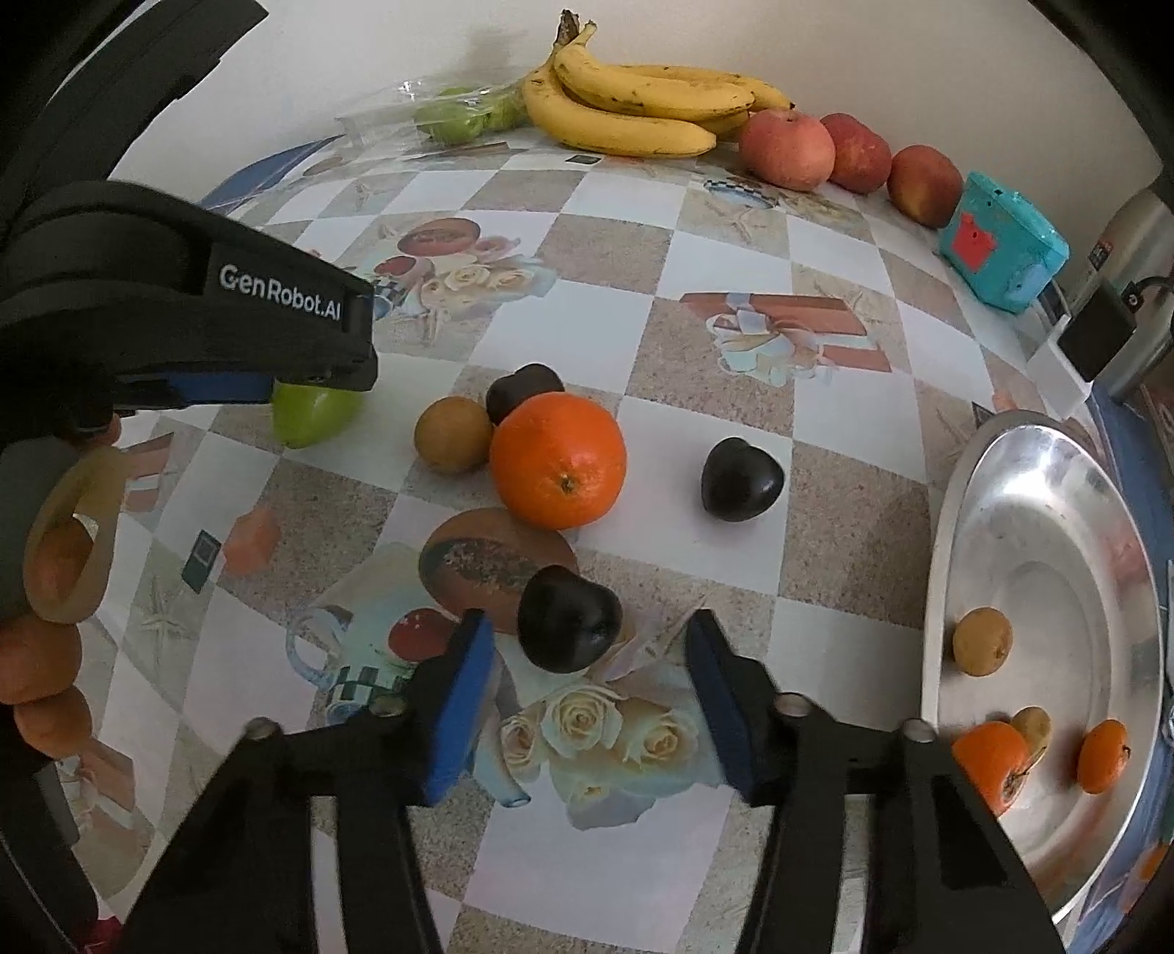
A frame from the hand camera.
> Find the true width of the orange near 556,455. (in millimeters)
Approx. 38 millimeters
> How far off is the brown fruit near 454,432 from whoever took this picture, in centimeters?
Approx. 13.7 centimeters
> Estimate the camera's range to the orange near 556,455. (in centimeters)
Approx. 11.6 centimeters
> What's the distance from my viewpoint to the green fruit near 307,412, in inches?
Approx. 5.3 inches
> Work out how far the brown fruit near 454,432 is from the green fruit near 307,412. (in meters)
Approx. 0.058 meters
